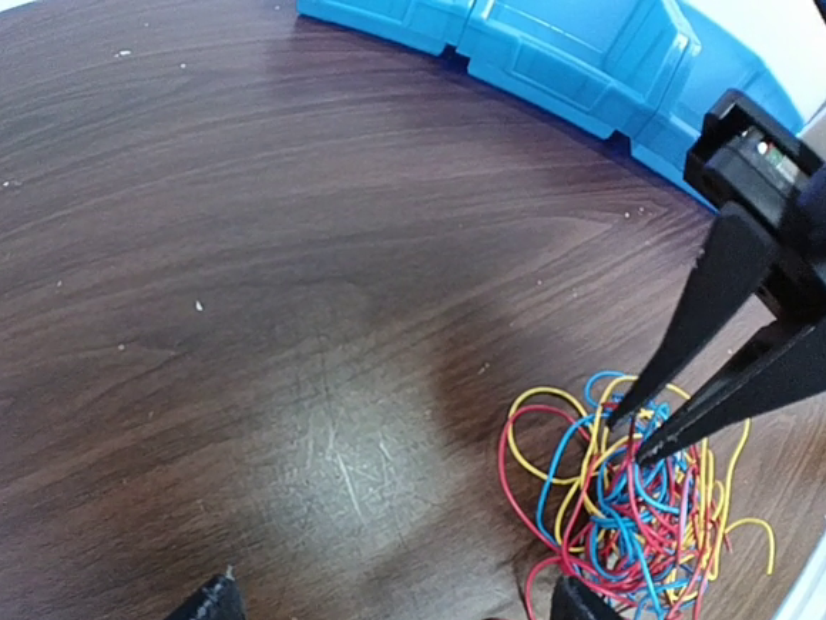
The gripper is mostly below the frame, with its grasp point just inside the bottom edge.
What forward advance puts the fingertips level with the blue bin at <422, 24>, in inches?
About 12.1 in, forward only.
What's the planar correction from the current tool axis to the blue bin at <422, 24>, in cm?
It's 1.9 cm to the right and 18.7 cm up.
